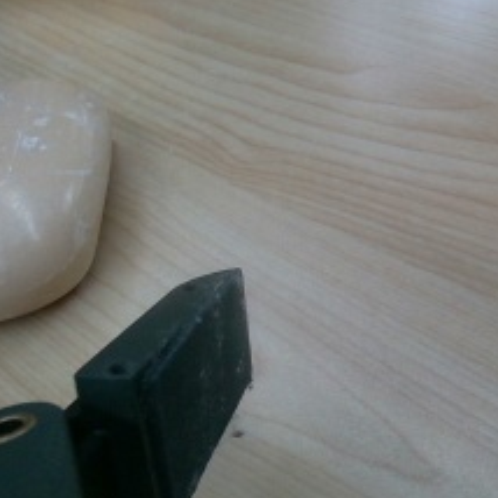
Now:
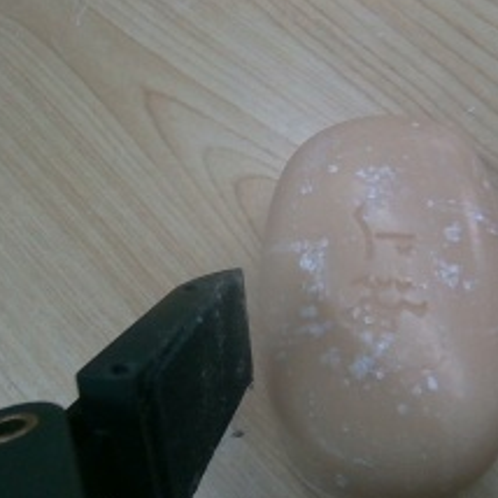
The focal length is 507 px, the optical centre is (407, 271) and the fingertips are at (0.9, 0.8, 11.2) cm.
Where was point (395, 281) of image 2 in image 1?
out of view
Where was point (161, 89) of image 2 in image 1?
out of view
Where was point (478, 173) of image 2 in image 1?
[84, 99]
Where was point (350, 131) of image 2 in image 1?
out of view
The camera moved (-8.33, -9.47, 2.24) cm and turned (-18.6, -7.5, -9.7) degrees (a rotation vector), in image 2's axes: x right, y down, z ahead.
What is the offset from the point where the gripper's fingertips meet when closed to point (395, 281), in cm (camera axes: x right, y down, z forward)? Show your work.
Match in image 1: out of view, so can't triangulate
Depth by eye ≈ 10.4 cm
Right of the camera = (x − centre x) × depth ÷ focal length = (395 − 407) × 10.4 ÷ 507 = -0.2 cm
Down from the camera = (y − centre y) × depth ÷ focal length = (281 − 271) × 10.4 ÷ 507 = 0.2 cm
From the fingertips = (right, down, depth) − fingertips = (-0.2, 0.2, 10.4) − (0.9, 0.8, 11.2) = (-1.1, -0.6, -0.8) cm
Is that point where the fingertips would close? yes
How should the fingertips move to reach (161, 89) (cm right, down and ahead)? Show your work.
Match in image 1: out of view, so can't triangulate
Depth by eye ≈ 15.8 cm
Right of the camera = (x − centre x) × depth ÷ focal length = (161 − 407) × 15.8 ÷ 507 = -7.7 cm
Down from the camera = (y − centre y) × depth ÷ focal length = (89 − 271) × 15.8 ÷ 507 = -5.7 cm
From the fingertips = (right, down, depth) − fingertips = (-7.7, -5.7, 15.8) − (0.9, 0.8, 11.2) = (-8.6, -6.5, 4.6) cm
Is that point where the fingertips would close? no
